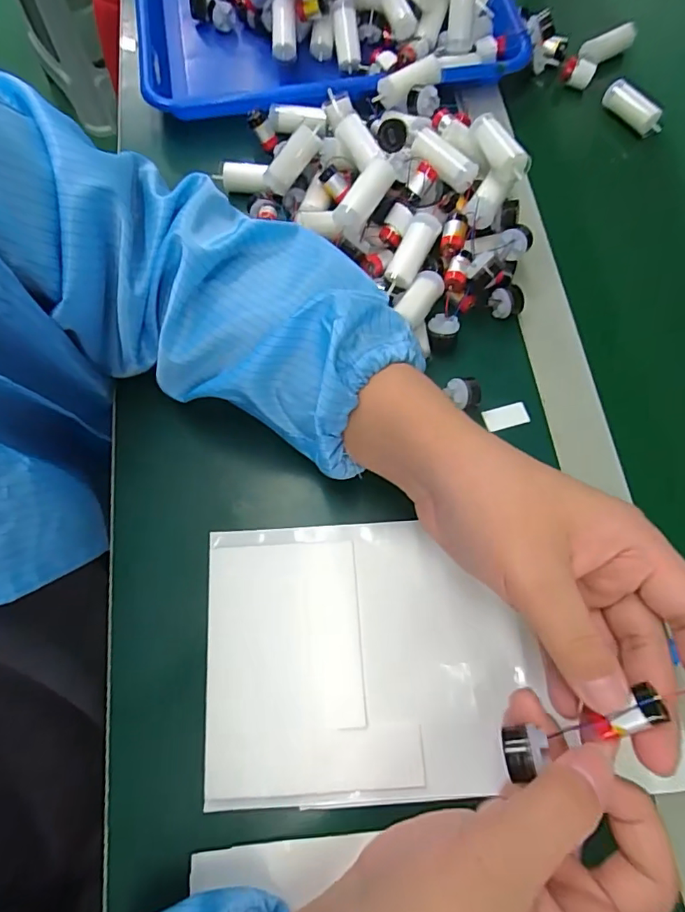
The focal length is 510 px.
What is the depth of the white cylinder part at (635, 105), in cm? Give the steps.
Opposite edges: (607, 88), (660, 130)
True span: about 5.9 cm
Apparent span = sqrt((660 - 607)^2 + (130 - 88)^2) = 68 px
Distance from the camera = focal length * true span / apparent span = 510 * 5.9 / 68 = 44.2 cm
